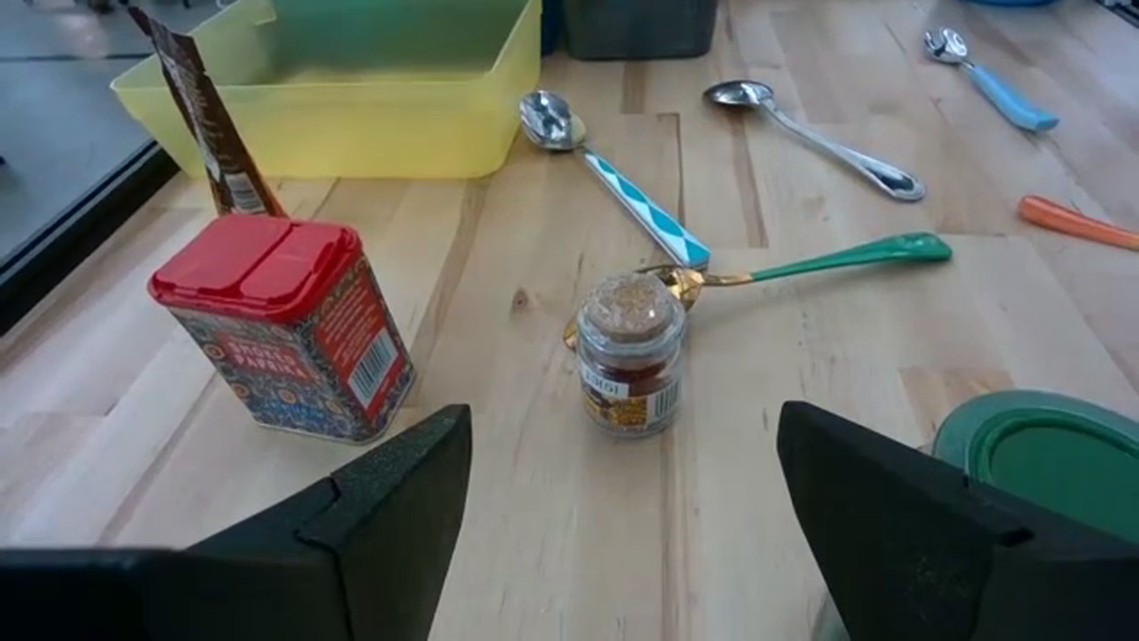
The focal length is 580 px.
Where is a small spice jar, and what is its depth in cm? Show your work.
Pixel: (630, 317)
Edges: (577, 352), (678, 357)
Span in pixels = sqrt((678 - 577)^2 + (357 - 352)^2) = 101 px
Physical span ≈ 3.7 cm
Depth = focal length * physical span / span in pixels = 580 * 3.7 / 101 = 21.2 cm
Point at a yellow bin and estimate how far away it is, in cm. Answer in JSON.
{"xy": [374, 88], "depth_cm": 33.5}
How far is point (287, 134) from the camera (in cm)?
36.7
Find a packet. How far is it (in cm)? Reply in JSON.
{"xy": [242, 196], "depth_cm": 30.0}
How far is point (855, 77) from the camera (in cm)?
43.5
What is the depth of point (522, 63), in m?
0.403
